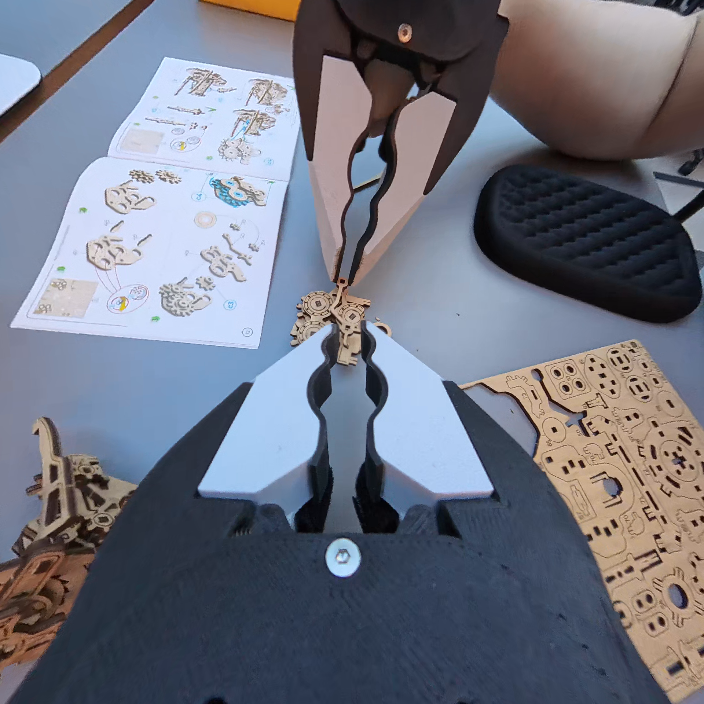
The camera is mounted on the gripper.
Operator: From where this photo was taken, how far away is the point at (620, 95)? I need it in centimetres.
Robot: 24.9 cm
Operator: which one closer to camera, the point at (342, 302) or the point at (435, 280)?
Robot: The point at (342, 302)
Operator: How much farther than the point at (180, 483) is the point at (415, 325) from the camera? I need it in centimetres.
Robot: 14.0 cm
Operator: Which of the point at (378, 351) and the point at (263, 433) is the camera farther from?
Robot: The point at (378, 351)
